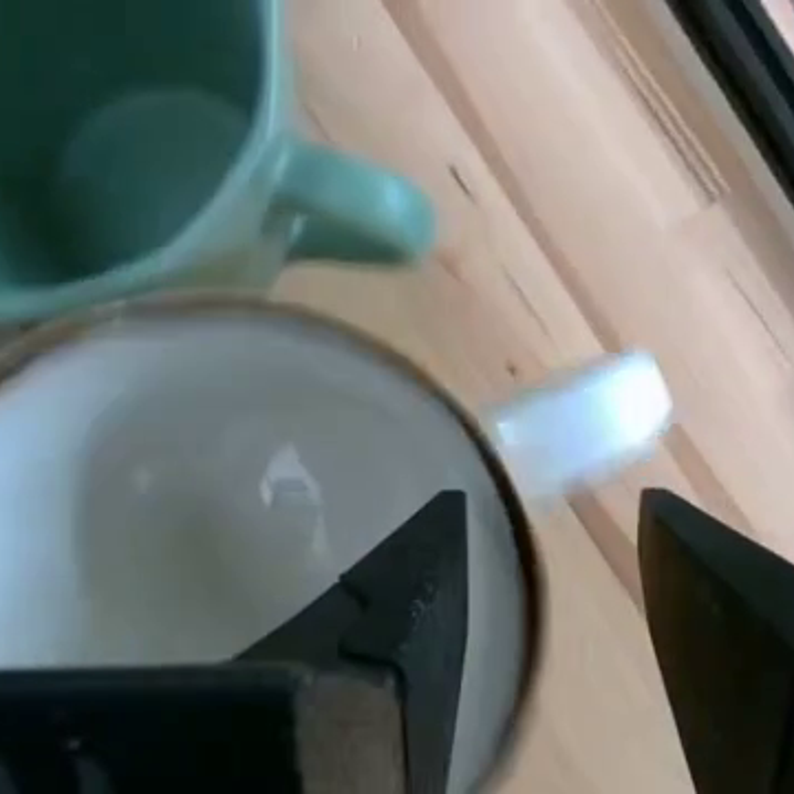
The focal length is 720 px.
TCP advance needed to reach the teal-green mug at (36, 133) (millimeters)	90
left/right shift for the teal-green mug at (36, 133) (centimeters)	12.2 to the left
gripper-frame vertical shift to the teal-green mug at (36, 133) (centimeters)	5.6 up
